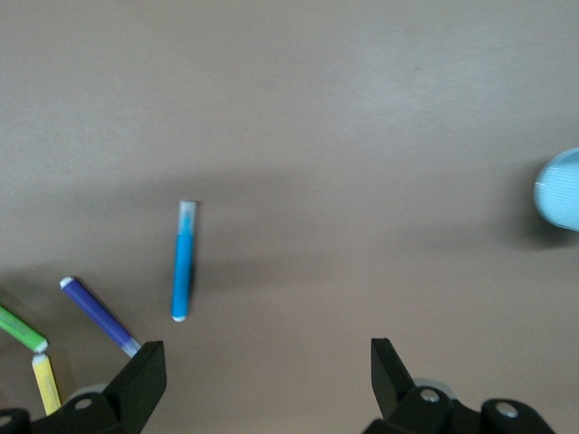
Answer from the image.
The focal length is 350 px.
**Question:** To move the blue cup farther from the middle of the picture, which way would it have to go, right or left?
**Answer:** right

**Question:** Which sideways error, left or right from the camera's view, does the gripper have when the blue cup is the reference?
**Answer:** left

